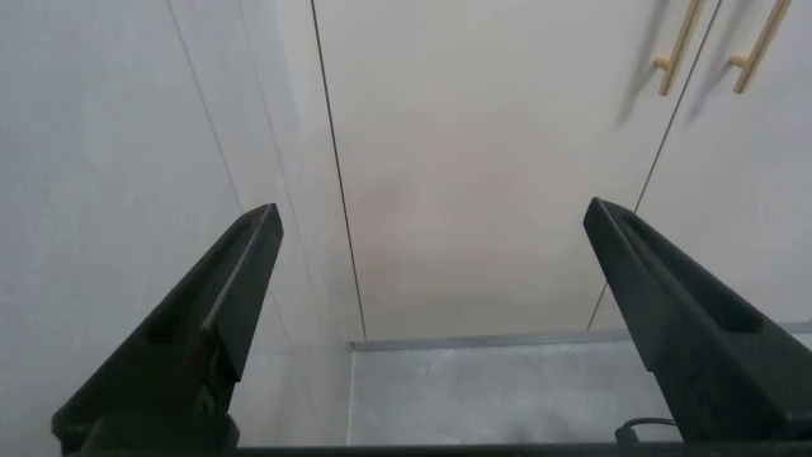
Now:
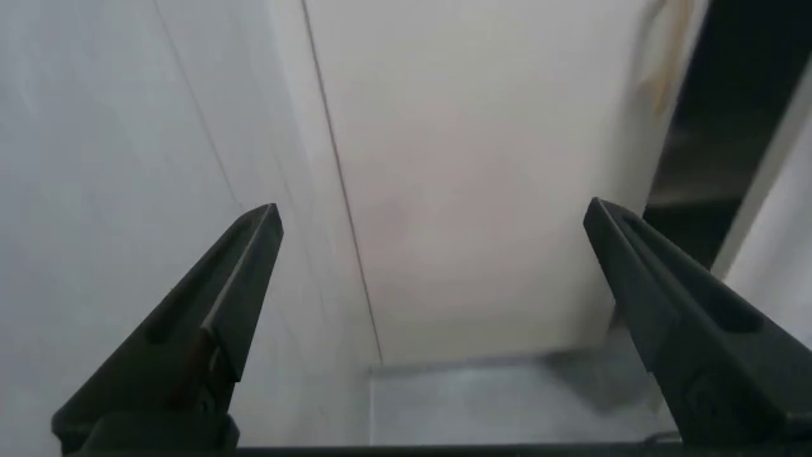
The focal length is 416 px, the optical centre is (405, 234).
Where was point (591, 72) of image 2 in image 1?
[600, 49]
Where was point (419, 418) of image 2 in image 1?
[401, 395]
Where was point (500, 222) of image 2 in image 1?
[495, 202]
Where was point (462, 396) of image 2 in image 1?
[445, 375]
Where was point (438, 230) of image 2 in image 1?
[431, 207]
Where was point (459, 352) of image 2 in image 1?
[445, 331]
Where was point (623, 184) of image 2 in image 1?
[623, 172]
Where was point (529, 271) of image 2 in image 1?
[521, 252]
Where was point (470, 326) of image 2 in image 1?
[457, 306]
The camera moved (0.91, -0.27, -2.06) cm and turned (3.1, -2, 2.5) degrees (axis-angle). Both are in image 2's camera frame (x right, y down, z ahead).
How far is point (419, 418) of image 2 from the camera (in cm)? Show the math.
Match in image 1: (401, 395)
Lens distortion: small
Corrected for the turn = (401, 395) rotated by (-3.1, 2, -2.5) degrees = (423, 421)
Shift in x = 423 − 419 = 4 px, too small to triangulate
Estimated depth ≈ 82.5 cm
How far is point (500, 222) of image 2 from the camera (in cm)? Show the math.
Match in image 1: (495, 202)
Lens distortion: small
Corrected for the turn = (495, 202) rotated by (-3.1, 2, -2.5) degrees = (509, 220)
Shift in x = 509 − 500 = 9 px, too small to triangulate
Estimated depth ≈ 66.5 cm
